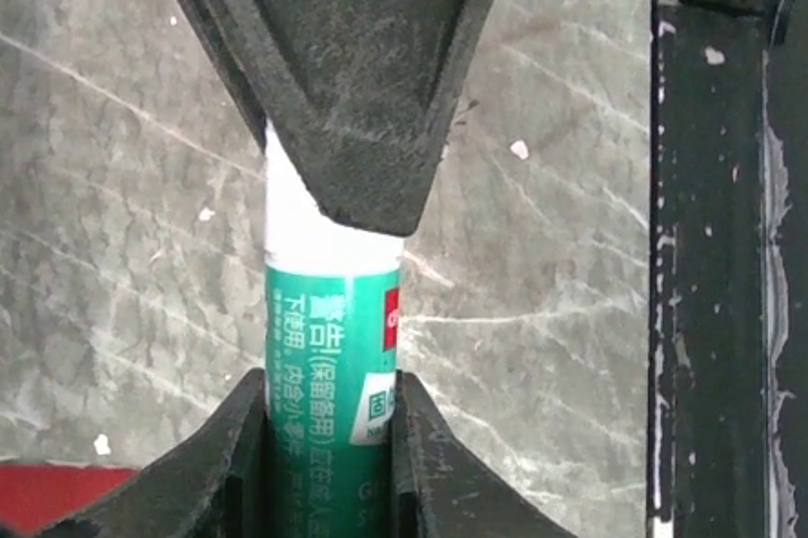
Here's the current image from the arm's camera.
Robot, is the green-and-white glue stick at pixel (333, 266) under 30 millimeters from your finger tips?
no
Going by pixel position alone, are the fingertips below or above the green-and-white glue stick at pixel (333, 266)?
below
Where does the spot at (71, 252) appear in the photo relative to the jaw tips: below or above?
above
